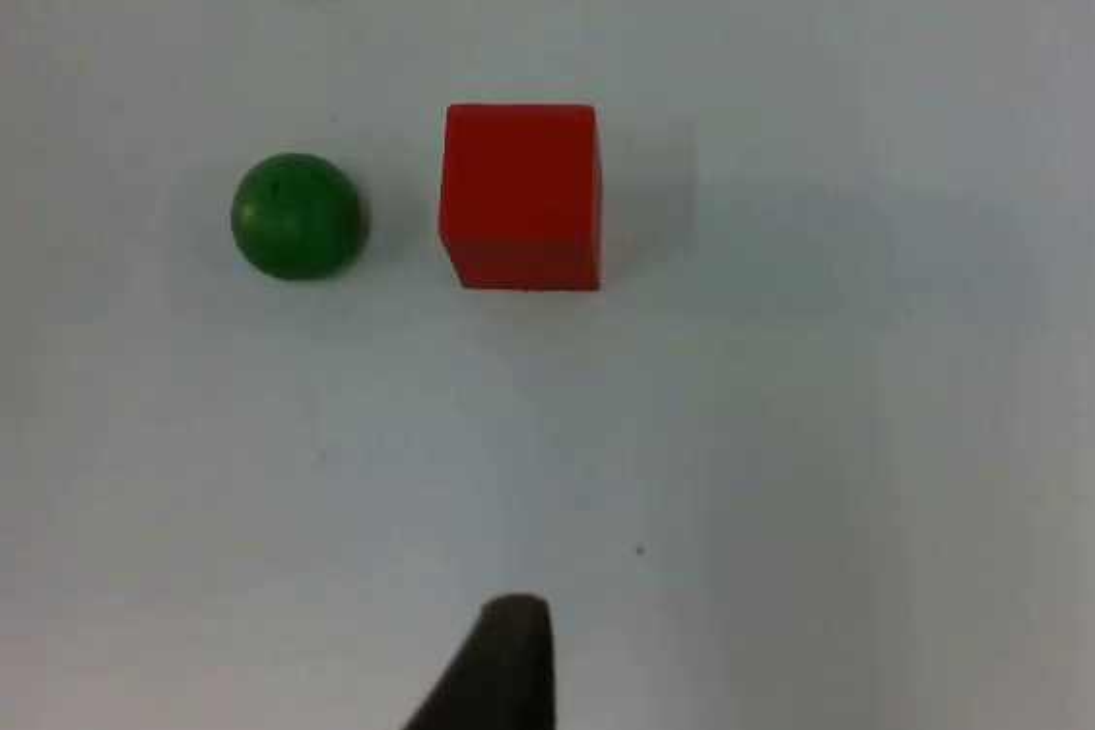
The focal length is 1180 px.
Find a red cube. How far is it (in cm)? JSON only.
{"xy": [523, 195], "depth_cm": 36.8}
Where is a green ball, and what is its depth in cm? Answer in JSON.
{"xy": [298, 216], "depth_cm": 38.8}
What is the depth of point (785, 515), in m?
0.38
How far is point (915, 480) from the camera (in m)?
0.39
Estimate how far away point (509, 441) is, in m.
0.40
